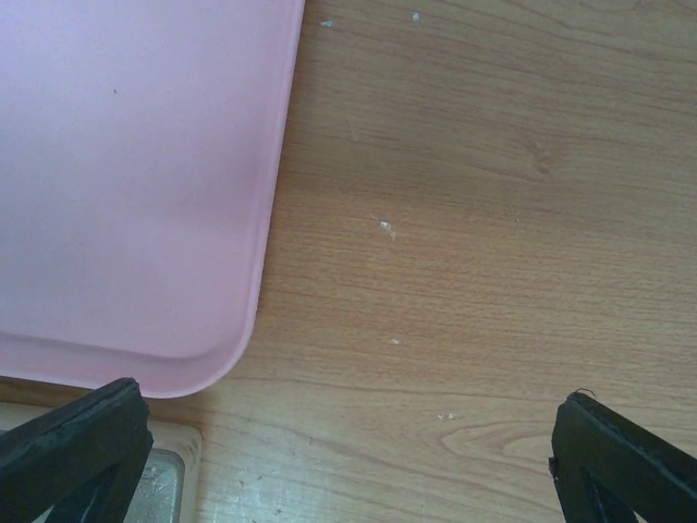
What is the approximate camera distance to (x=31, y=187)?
0.165 meters

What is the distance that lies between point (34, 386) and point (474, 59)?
22.1cm

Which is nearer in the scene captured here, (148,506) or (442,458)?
(148,506)

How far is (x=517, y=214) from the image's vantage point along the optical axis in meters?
0.175

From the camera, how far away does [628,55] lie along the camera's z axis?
6.82 inches

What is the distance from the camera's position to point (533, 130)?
0.173 meters

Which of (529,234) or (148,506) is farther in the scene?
(529,234)

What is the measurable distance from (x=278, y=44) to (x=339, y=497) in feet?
0.608

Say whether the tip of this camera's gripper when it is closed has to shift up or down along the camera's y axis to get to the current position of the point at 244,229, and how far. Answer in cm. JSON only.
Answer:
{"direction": "up", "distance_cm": 4.6}

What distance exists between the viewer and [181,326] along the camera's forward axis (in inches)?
6.67

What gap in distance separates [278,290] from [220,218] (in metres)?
0.036

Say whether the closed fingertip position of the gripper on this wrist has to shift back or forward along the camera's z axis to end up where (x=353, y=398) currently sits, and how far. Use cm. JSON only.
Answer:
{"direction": "forward", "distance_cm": 8.0}

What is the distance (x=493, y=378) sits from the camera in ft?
0.581

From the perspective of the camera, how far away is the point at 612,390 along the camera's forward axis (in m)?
0.179

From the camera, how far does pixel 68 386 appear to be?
0.171 meters

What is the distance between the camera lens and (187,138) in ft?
0.546

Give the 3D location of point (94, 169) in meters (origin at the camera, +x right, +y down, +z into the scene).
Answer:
(-0.100, -0.036, 0.165)

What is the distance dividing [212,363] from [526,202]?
0.464ft

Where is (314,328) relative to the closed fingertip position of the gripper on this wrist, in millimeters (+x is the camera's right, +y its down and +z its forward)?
(-15, -6, 78)

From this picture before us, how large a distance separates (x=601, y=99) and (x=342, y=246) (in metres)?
0.123

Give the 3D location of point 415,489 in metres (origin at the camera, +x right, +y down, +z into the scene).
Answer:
(0.028, 0.096, 0.178)

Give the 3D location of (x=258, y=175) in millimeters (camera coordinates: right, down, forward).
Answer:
(-36, -33, 168)

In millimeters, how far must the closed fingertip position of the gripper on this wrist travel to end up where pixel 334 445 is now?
91

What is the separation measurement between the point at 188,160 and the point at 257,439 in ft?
0.380
